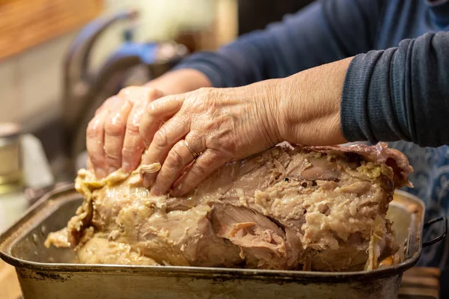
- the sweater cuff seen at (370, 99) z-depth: 67.0 cm
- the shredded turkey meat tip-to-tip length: 33.2 cm
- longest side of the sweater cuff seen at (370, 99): 7.5 cm
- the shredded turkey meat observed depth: 75.5 cm
